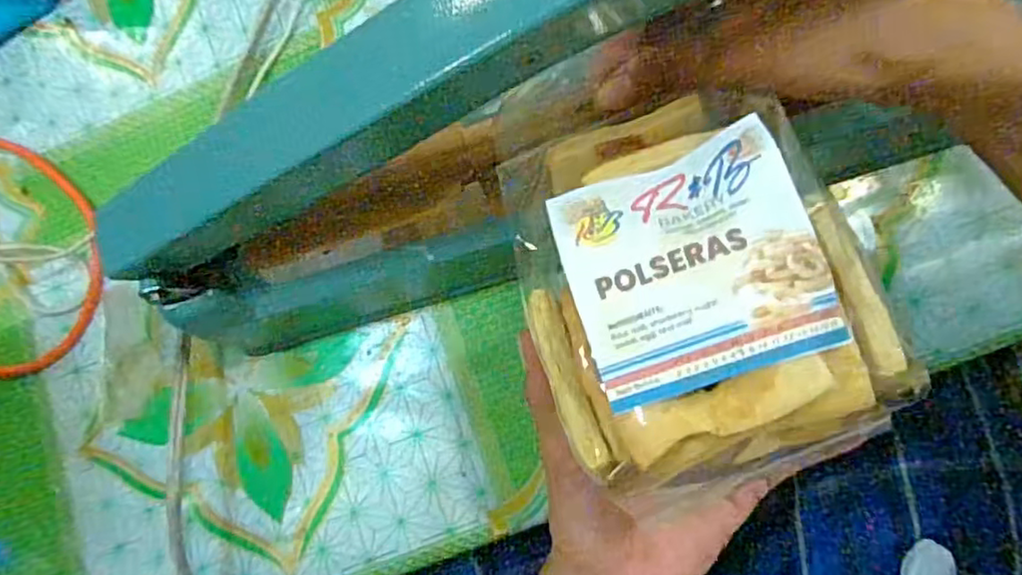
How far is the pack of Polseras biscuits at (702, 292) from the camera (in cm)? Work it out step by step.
Opposite edges: (675, 100), (802, 466)
True size ≈ 11.9 cm
Size in the image = sqrt((802 - 675)^2 + (466 - 100)^2) = 387 px
Focal length ≈ 650 px
Distance = focal length * true size / size in the image = 650 * 11.9 / 387 = 20.0 cm
